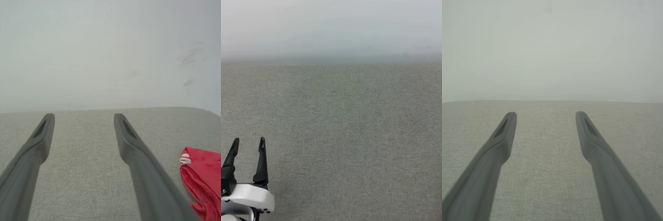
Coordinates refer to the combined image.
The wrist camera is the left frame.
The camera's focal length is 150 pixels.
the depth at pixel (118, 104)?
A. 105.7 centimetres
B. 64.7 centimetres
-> B
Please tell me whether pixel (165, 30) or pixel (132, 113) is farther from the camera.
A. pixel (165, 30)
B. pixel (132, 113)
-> A
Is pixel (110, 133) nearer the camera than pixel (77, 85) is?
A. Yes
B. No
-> A
